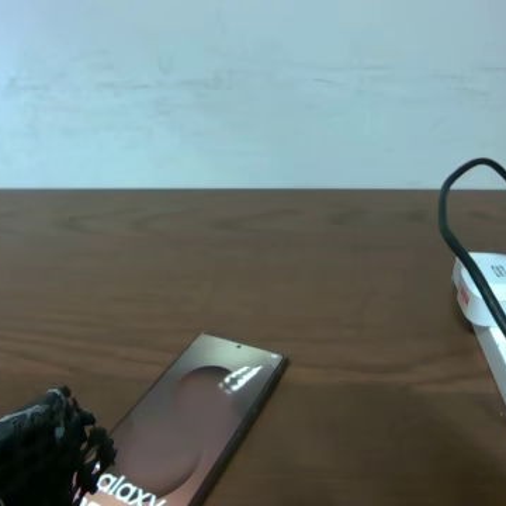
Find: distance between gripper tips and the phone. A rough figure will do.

21cm

